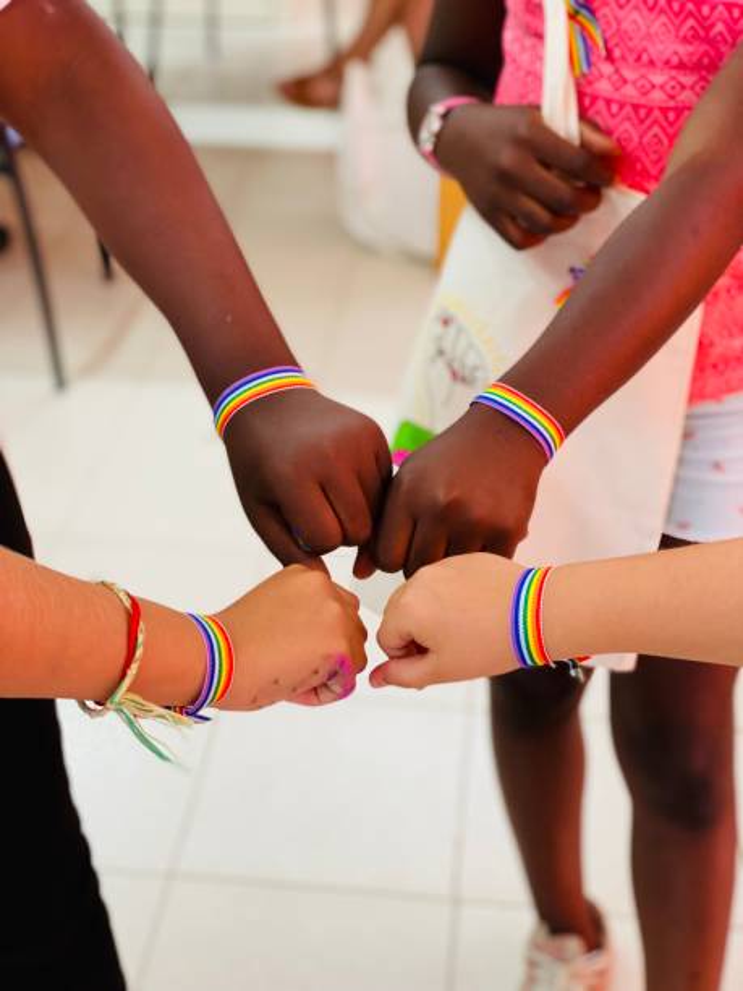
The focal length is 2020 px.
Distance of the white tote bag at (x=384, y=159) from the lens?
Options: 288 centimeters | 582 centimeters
288 centimeters
